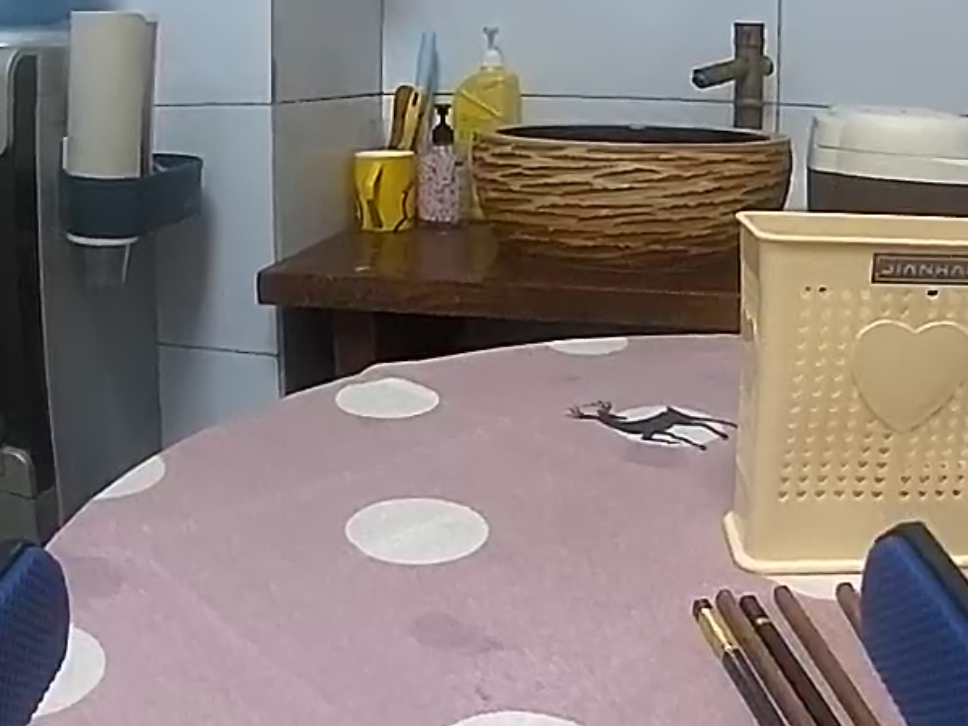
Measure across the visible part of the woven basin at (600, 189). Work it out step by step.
Actual span ~ 13.9 cm
Edges: (631, 126), (631, 258)
Span in pixels = 258 - 126 = 132 px
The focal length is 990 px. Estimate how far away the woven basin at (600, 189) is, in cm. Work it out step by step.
Distance = focal length * actual span / span in pixels = 990 * 13.9 / 132 = 104.2 cm
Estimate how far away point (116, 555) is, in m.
0.427
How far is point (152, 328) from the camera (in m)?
1.180
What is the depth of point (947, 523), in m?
0.406
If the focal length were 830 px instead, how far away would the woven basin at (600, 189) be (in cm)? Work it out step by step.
Distance = focal length * actual span / span in pixels = 830 * 13.9 / 132 = 87.4 cm
